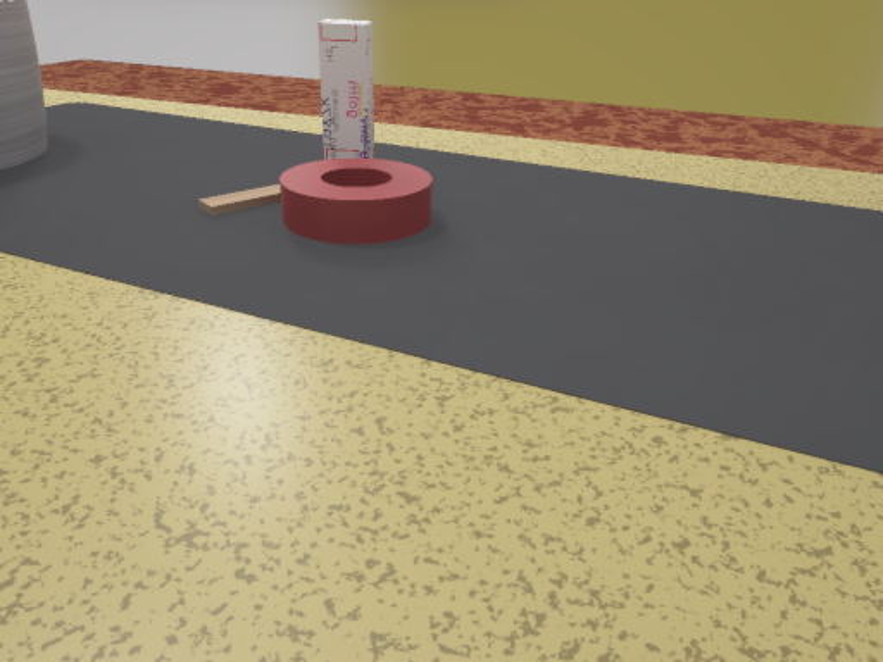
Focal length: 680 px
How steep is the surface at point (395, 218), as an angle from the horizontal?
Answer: 90 deg
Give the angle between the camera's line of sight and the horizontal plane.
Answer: 28 deg
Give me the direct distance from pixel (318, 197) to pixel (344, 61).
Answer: 3.8in
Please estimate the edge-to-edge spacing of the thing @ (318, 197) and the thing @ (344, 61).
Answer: 0.8in
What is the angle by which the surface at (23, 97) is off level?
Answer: 84 deg
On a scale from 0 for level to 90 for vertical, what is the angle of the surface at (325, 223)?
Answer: 90 deg
